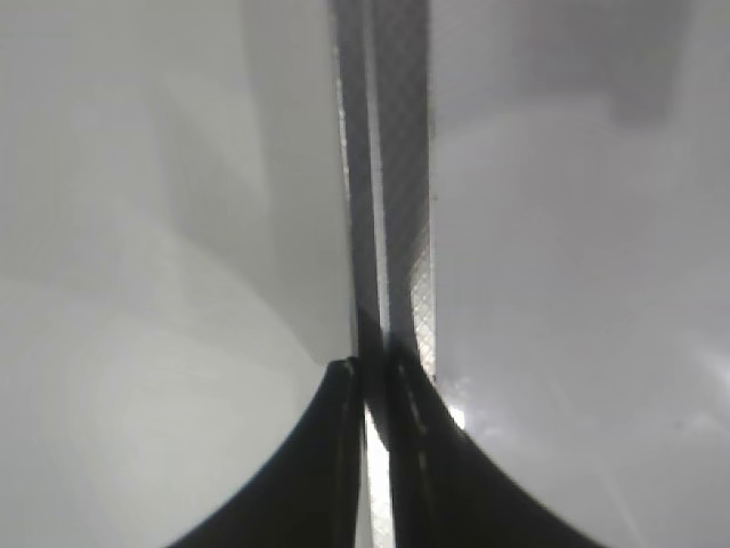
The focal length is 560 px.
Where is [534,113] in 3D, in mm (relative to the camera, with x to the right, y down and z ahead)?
(30, -25, 101)

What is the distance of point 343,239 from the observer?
0.112 m

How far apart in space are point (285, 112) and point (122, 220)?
0.039 metres

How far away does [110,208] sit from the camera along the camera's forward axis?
108 millimetres

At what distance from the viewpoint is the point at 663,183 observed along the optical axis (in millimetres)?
109

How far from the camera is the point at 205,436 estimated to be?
13.1 cm

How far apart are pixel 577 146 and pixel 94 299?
0.100 metres

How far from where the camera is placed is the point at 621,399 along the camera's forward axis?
0.127m

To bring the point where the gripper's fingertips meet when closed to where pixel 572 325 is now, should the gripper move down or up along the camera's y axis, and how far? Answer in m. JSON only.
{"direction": "up", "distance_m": 0.021}

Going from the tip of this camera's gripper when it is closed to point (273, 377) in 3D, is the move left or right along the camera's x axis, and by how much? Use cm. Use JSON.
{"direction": "left", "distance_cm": 2.3}

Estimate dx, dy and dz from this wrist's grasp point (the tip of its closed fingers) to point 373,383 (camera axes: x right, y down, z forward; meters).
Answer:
(-0.001, -0.008, 0.002)

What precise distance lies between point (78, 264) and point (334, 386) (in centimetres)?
5.7

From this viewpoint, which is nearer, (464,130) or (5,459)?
(464,130)

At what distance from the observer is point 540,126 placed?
0.334ft

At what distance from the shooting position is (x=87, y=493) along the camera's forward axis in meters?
0.136

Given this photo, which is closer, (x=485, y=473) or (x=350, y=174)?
(x=485, y=473)

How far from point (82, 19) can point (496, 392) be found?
10.7 cm

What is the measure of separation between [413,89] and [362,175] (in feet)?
0.058

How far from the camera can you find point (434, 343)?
0.118 metres

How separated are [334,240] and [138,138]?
0.041 m

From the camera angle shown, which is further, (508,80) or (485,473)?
(508,80)

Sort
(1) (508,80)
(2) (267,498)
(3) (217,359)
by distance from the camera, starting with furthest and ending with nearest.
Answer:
(3) (217,359)
(1) (508,80)
(2) (267,498)

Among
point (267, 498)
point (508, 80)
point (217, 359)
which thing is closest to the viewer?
point (267, 498)

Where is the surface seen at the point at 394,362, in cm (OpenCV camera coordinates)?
(0.6, 2.2, 11.5)

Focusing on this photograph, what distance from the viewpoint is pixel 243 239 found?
112mm

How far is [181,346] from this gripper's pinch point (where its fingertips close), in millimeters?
45

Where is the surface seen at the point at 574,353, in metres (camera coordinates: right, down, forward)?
(0.045, 0.021, 0.120)
